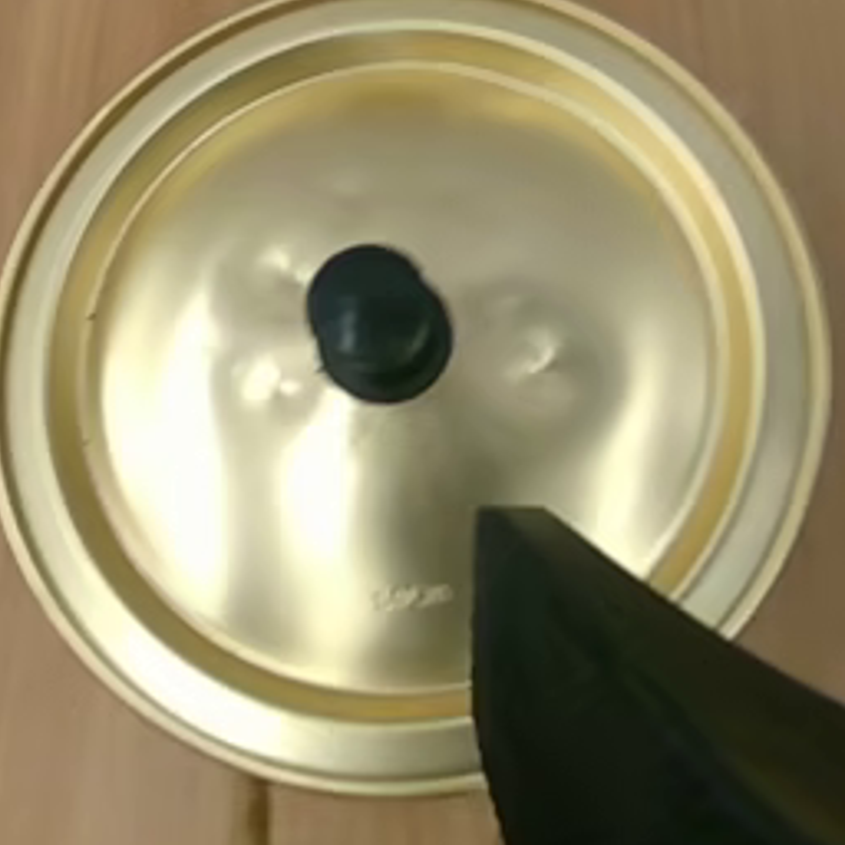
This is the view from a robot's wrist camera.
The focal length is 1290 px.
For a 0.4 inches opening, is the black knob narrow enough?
no

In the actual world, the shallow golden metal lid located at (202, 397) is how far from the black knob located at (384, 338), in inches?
2.0

